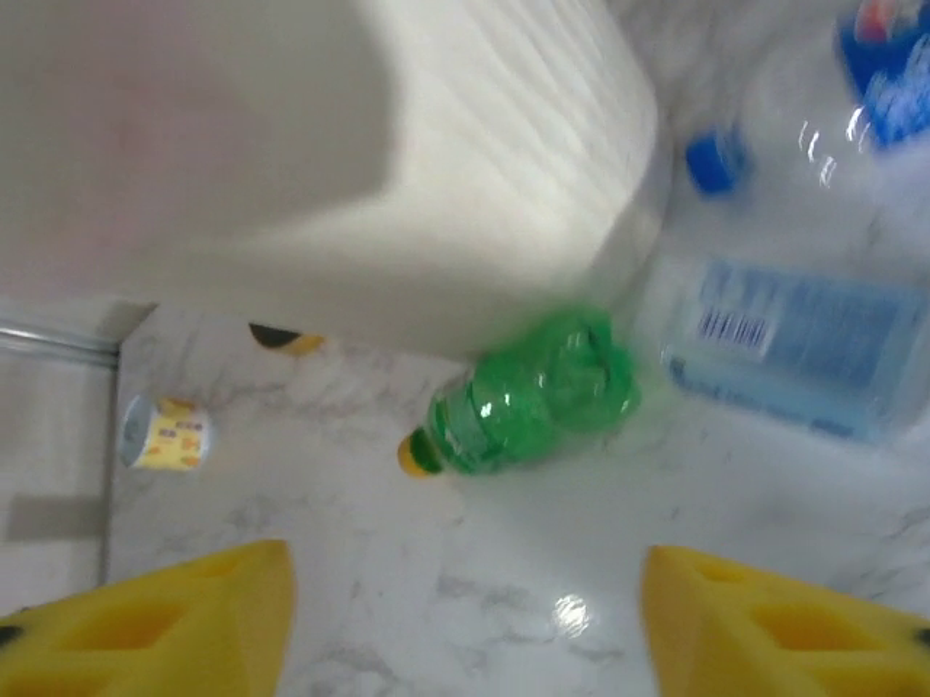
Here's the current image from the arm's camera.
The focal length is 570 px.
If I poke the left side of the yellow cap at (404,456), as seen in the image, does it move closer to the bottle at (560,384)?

yes

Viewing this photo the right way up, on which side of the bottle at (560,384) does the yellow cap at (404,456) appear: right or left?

left

